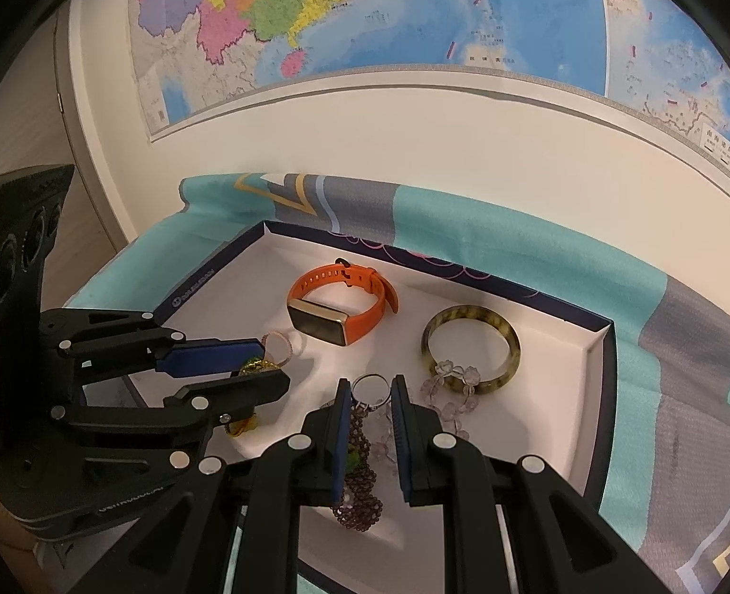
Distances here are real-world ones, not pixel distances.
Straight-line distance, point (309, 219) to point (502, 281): 0.234m.
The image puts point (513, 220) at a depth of 0.206m.
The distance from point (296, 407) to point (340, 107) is 0.259m.
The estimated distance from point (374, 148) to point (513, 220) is 0.140m.
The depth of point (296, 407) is 0.155m.
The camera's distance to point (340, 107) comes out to 0.236m.
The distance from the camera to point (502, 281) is 0.169m.
